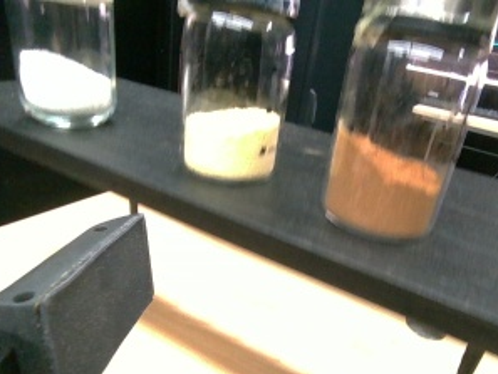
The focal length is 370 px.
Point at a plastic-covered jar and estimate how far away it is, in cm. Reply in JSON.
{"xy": [237, 36], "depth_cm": 17.0}
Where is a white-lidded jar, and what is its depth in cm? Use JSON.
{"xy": [59, 29], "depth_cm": 21.7}
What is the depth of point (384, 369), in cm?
36.8
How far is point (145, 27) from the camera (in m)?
1.319
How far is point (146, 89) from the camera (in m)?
0.407
